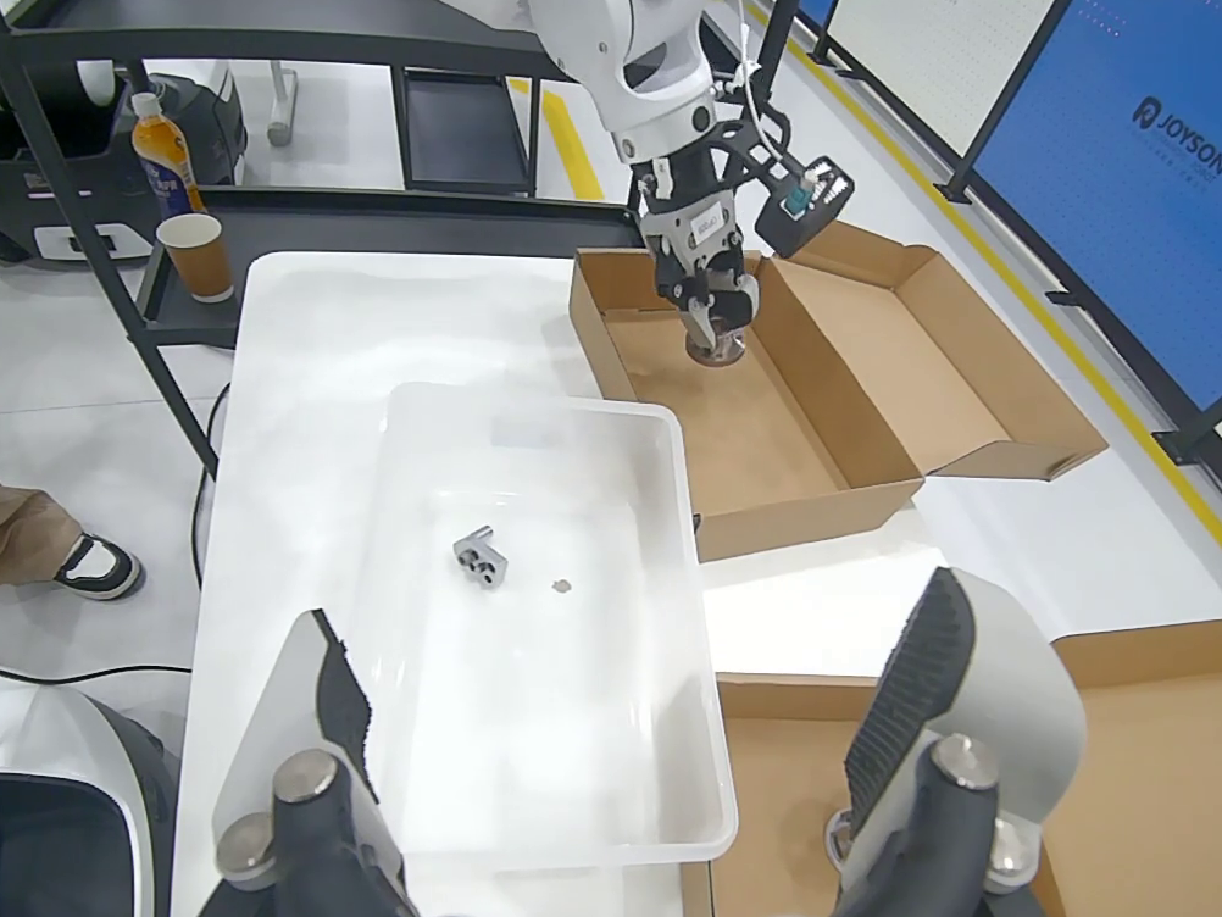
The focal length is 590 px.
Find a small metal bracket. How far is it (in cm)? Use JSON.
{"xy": [477, 555], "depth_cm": 42.4}
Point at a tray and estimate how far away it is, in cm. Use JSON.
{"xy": [666, 444], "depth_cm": 40.8}
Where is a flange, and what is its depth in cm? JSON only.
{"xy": [717, 350], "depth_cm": 53.4}
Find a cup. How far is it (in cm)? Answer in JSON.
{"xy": [190, 256], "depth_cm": 75.0}
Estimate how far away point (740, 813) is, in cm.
36.2
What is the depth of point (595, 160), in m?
1.97
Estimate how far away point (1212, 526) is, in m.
1.65
